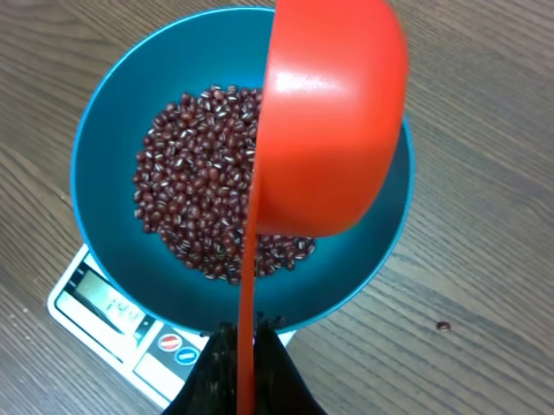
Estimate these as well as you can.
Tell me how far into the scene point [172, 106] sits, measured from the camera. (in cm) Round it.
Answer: ~23cm.
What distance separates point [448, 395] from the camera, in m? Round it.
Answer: ~0.26m.
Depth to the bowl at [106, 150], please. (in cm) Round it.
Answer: ~20cm.
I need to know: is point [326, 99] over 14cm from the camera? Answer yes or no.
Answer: No.
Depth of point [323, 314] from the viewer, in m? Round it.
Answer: ~0.17m.
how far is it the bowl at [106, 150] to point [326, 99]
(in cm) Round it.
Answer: ~16cm.
